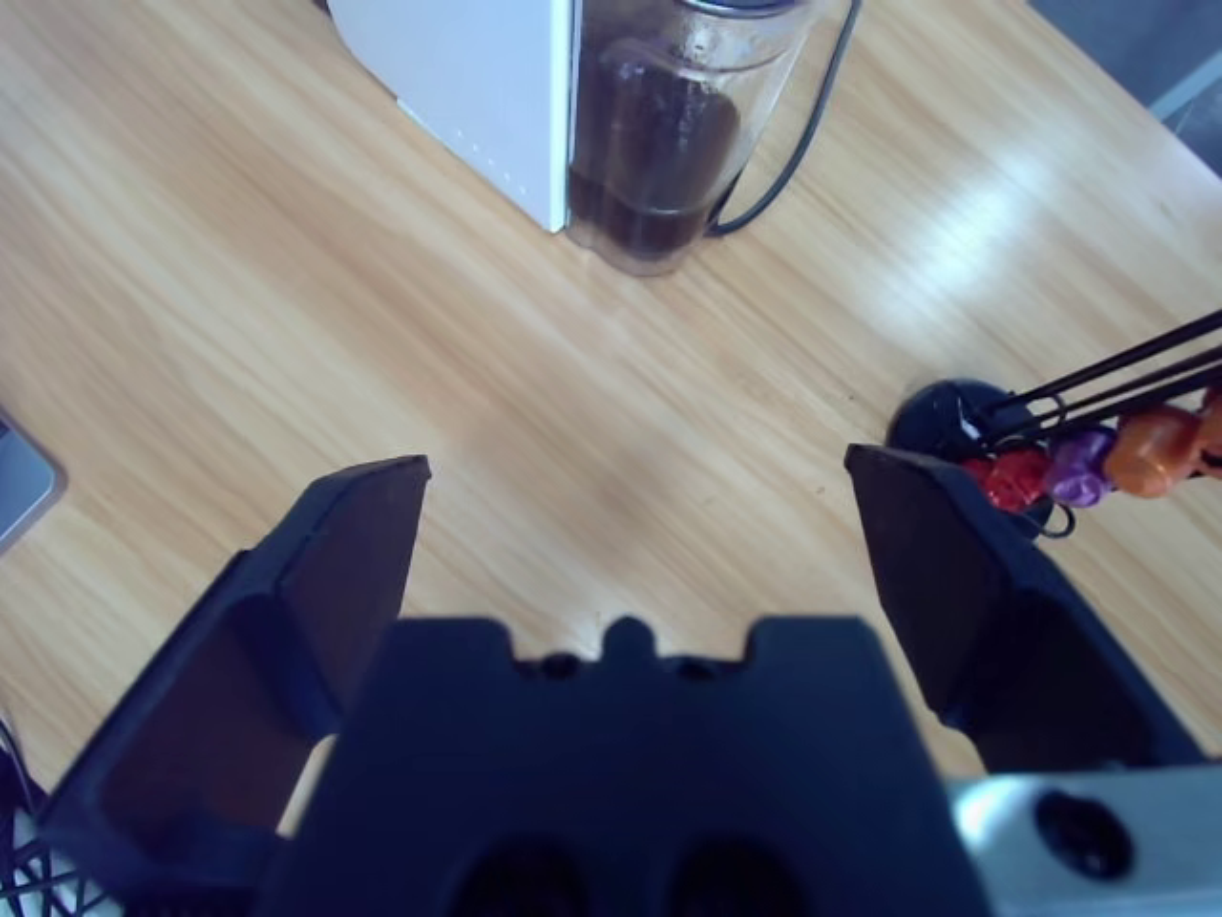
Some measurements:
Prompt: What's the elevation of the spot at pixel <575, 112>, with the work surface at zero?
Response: Its height is 91 mm.

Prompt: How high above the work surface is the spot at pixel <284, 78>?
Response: Its height is 0 mm.

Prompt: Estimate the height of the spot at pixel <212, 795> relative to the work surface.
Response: It's 236 mm up.

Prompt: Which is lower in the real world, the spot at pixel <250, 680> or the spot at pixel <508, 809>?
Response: The spot at pixel <250, 680> is lower.

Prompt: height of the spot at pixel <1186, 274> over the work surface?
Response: It's 0 mm up.

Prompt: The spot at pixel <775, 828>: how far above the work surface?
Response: Its height is 269 mm.

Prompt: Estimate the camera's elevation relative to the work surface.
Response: It's 312 mm up.

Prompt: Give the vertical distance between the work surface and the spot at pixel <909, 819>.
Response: Its height is 270 mm.

